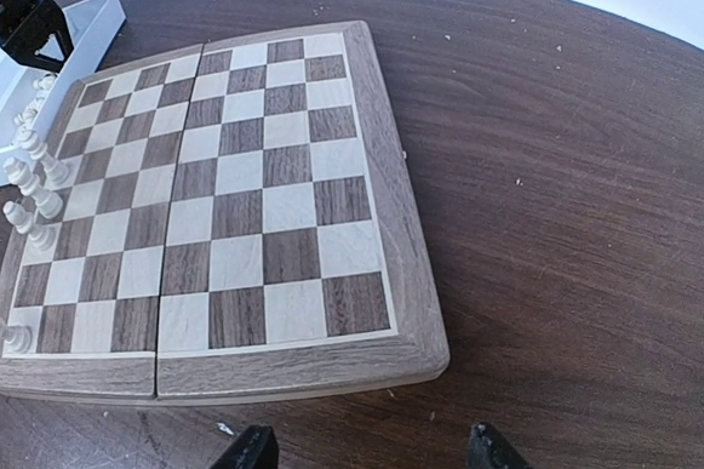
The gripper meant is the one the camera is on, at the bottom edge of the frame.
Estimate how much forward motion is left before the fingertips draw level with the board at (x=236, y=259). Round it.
12 centimetres.
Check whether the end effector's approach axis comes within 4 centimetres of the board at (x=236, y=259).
No.
